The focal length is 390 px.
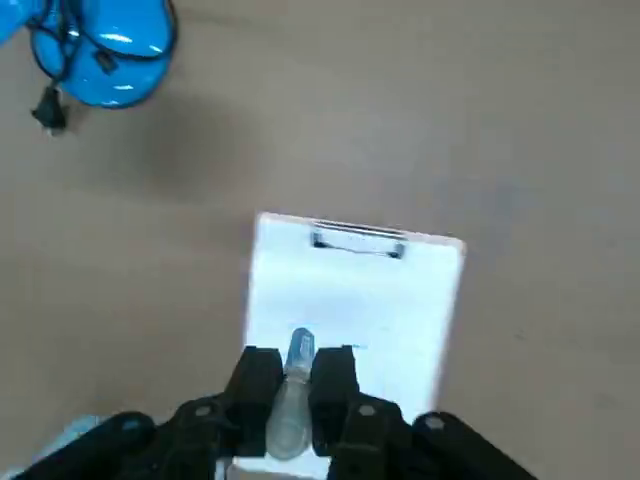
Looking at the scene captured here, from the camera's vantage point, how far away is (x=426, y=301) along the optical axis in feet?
1.37

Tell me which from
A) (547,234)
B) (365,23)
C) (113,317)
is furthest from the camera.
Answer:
(113,317)

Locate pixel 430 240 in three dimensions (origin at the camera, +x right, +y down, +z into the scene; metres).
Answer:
(0.113, -0.004, 0.408)

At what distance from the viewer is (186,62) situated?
0.39 m

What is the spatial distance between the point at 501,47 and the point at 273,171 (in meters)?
0.26

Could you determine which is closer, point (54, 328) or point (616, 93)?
point (616, 93)

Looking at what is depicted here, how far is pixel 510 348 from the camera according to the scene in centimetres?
42.7

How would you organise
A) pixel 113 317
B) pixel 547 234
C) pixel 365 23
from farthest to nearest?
pixel 113 317
pixel 547 234
pixel 365 23

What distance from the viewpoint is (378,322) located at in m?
0.42

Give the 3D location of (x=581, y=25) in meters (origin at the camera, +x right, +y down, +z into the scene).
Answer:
(0.251, -0.212, 0.372)

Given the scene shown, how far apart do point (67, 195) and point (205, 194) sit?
153 mm

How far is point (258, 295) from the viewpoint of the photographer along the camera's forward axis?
1.395 ft

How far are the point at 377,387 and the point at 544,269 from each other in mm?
223

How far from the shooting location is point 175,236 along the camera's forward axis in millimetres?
421

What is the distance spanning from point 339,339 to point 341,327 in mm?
14

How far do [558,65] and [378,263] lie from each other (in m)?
0.27

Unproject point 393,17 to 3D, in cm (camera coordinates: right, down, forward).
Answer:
(6.9, -22.3, 37.7)

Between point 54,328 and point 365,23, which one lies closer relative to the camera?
point 365,23

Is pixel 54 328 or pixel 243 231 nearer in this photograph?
pixel 243 231

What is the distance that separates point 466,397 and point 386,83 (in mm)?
355

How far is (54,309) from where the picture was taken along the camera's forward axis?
441 mm

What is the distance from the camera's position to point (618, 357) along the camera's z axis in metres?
0.42

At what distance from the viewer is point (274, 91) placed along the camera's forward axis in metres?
0.39
